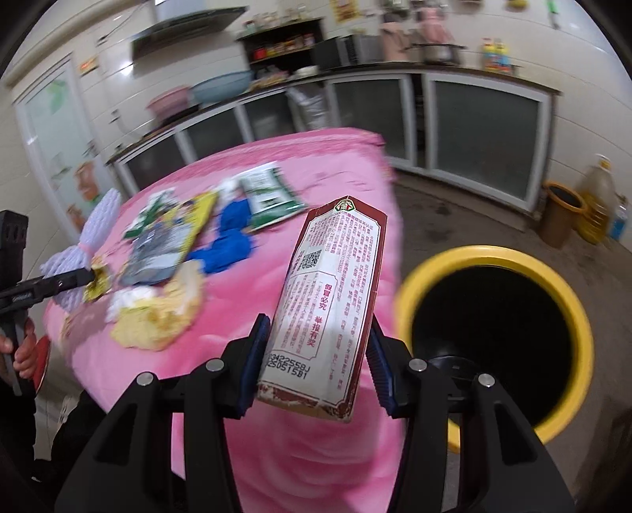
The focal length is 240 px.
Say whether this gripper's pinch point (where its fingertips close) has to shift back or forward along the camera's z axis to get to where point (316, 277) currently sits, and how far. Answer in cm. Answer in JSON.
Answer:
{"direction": "back", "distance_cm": 2.5}

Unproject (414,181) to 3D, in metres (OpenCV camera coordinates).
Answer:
(0.586, -0.450, 1.314)

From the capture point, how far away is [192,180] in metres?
0.60

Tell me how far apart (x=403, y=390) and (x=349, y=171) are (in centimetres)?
41.2

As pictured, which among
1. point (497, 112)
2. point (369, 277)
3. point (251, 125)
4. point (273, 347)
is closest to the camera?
point (273, 347)

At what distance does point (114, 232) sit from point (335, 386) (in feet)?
2.33

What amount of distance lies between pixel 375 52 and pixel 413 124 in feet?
2.44

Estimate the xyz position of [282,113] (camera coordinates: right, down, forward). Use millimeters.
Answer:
(-268, -1154, 1698)

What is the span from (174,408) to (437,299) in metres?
0.32

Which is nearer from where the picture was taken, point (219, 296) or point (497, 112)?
point (219, 296)

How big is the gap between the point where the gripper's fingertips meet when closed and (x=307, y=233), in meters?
0.05

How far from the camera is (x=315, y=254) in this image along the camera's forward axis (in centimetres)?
11.5

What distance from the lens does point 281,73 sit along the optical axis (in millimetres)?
1564

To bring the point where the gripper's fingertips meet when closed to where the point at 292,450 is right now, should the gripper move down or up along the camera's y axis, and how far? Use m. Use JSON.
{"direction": "down", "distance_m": 0.093}

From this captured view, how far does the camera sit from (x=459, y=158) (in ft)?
3.24

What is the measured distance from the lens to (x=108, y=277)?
1.080ft

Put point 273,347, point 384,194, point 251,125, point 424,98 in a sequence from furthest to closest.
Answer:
1. point 251,125
2. point 424,98
3. point 384,194
4. point 273,347

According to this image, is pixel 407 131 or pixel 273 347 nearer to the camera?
pixel 273 347

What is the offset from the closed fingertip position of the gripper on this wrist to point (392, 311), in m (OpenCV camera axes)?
(0.069, 0.014, 0.083)

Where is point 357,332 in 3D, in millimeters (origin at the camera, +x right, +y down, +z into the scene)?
(16, 30, 92)

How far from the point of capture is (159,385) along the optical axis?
6.5cm

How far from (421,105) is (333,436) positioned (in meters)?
1.36

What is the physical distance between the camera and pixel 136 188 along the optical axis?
48.30 inches

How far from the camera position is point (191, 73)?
145.9 centimetres

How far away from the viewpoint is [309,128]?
1.75m

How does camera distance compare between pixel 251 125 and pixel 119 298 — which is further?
pixel 251 125

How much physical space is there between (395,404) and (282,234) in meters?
0.27
